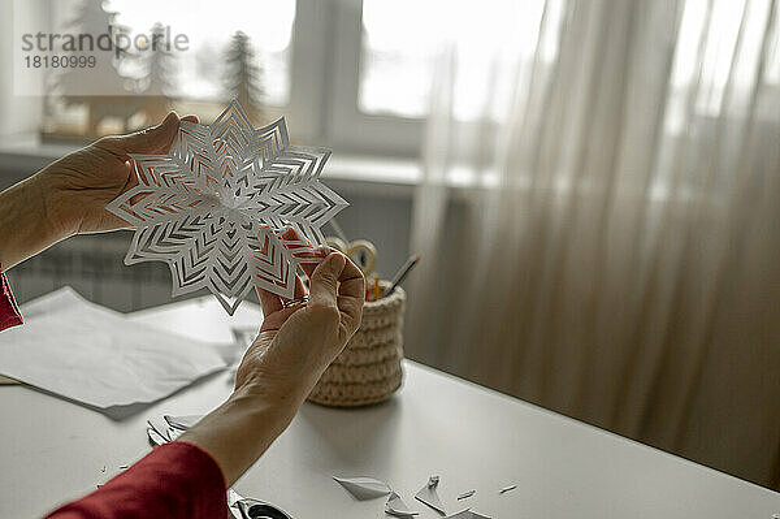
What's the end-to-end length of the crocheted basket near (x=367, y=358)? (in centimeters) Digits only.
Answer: 12.3
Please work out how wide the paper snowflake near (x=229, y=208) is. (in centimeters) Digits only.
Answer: 18.8
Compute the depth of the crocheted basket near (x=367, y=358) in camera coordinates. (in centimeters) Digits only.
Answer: 110.8
